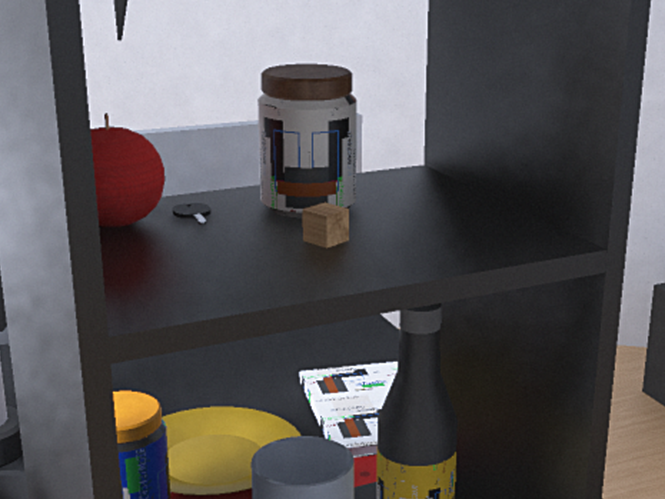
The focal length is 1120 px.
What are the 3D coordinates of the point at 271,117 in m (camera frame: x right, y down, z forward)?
(-0.042, -0.090, 0.777)

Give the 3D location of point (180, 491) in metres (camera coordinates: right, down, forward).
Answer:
(-0.136, 0.216, 1.003)

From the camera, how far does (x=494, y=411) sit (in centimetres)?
88.8

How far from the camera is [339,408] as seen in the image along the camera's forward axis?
1.164 meters

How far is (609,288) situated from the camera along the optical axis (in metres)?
0.740

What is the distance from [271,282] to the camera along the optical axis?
0.674m

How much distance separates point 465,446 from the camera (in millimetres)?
939

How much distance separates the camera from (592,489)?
79.0 centimetres

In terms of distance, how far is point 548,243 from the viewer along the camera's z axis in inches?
29.20

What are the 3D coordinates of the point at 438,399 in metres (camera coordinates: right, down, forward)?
(0.077, 0.109, 0.811)

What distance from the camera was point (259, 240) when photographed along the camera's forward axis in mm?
748

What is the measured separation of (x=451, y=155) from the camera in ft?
2.938
